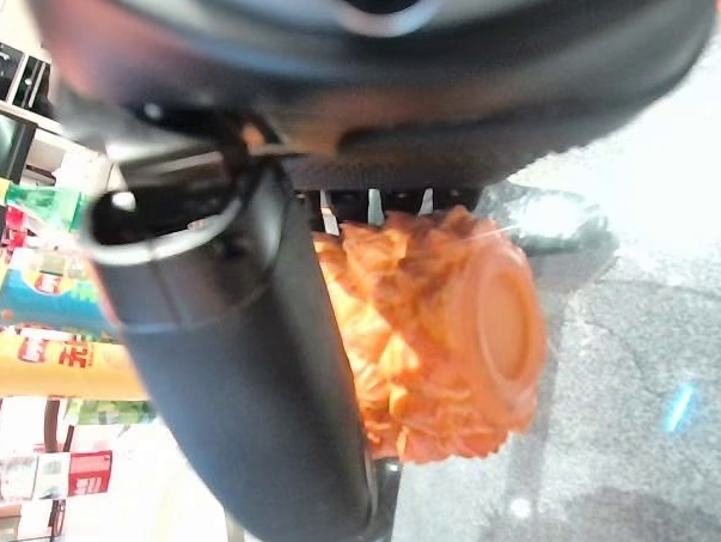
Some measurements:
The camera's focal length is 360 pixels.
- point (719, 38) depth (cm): 13.6
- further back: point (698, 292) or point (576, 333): point (576, 333)
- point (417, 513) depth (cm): 19.1
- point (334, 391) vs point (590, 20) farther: point (334, 391)
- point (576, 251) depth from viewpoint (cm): 16.0
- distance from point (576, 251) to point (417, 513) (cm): 15.7
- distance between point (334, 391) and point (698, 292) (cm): 13.7
